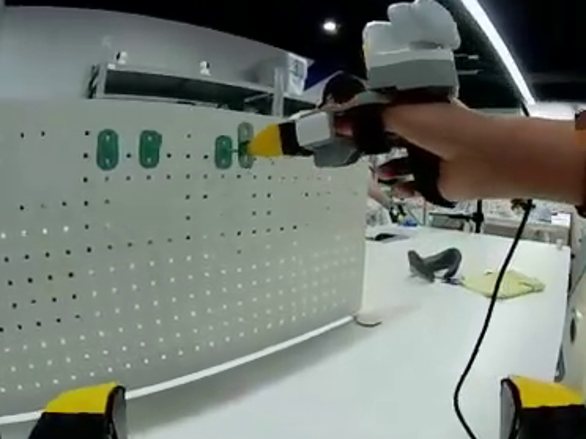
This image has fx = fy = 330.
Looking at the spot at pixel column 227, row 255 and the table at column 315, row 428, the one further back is the spot at pixel column 227, row 255.
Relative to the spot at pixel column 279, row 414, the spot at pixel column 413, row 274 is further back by sixty-two centimetres.
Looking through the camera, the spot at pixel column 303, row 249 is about fifty-four centimetres away.
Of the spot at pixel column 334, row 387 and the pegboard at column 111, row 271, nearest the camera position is the pegboard at column 111, row 271.
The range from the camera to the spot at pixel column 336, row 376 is forty-four centimetres.
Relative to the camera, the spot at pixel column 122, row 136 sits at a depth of thirty-four centimetres.
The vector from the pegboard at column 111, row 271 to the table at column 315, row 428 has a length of thirty centimetres.
